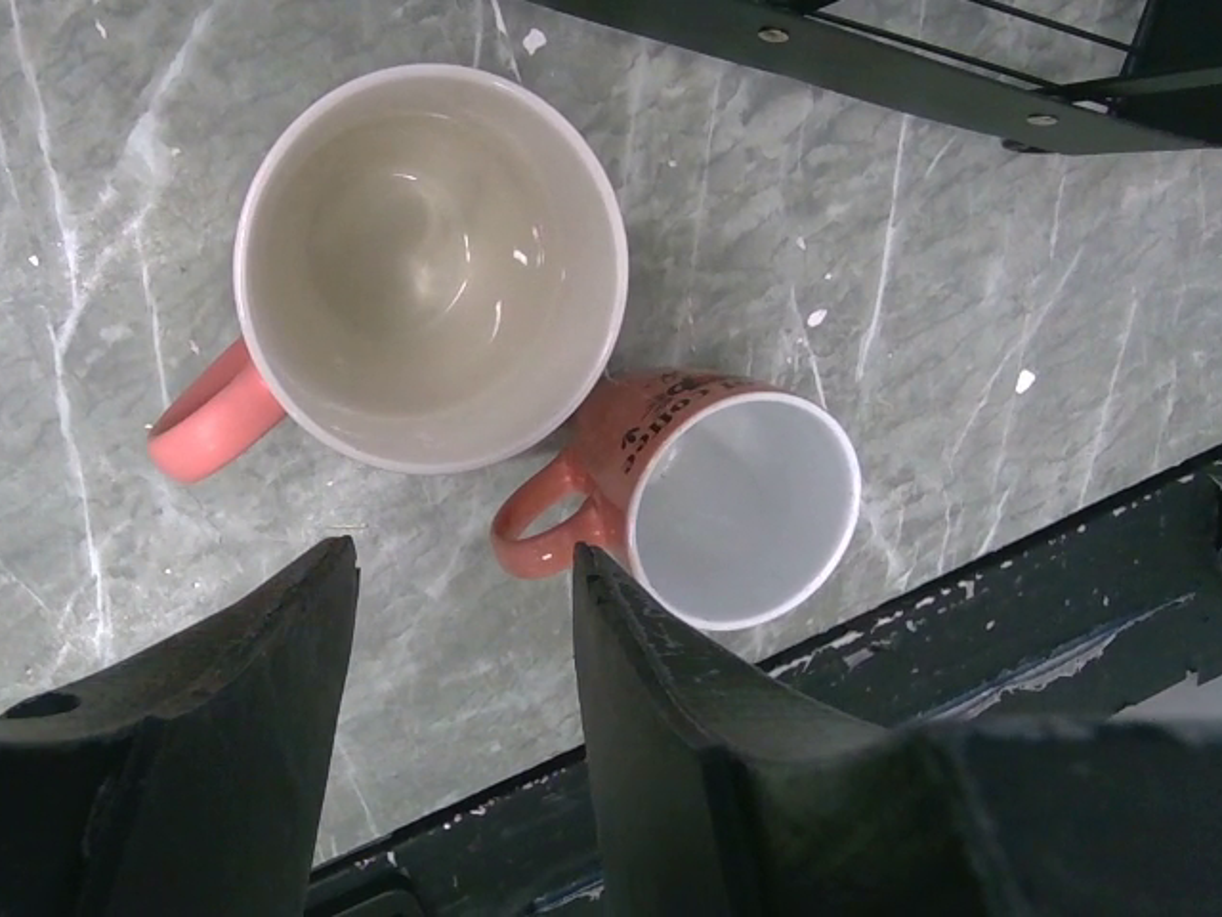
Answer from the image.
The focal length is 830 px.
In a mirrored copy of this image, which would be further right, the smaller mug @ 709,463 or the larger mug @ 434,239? the larger mug
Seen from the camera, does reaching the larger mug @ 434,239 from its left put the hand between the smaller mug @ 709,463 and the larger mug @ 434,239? no
